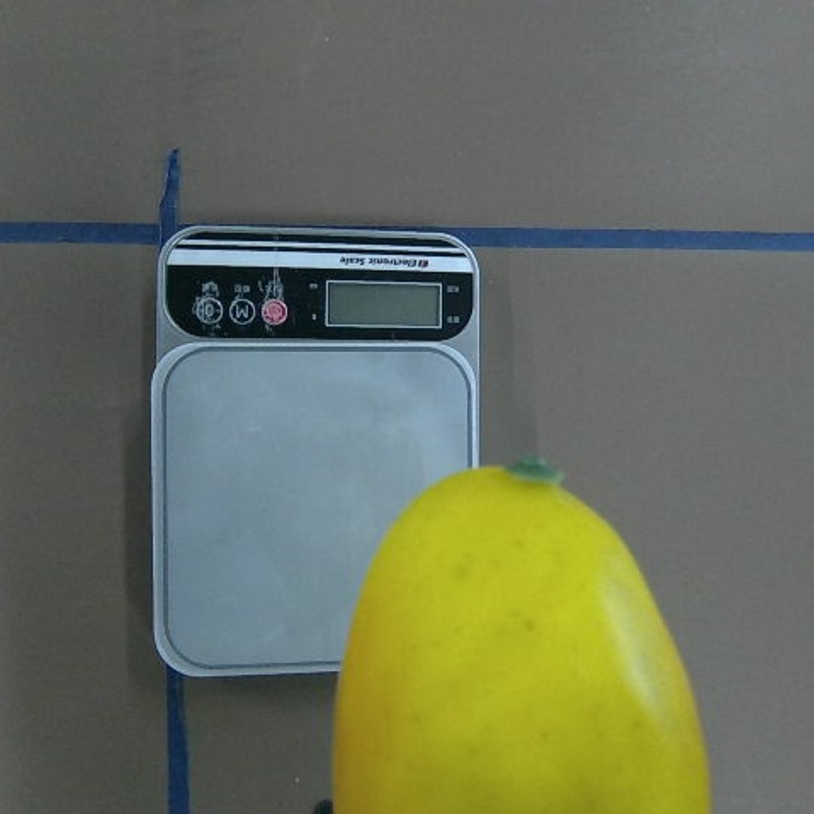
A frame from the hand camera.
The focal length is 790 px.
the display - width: 2.0 centimeters
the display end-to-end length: 5.3 centimeters
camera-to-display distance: 36.5 centimeters
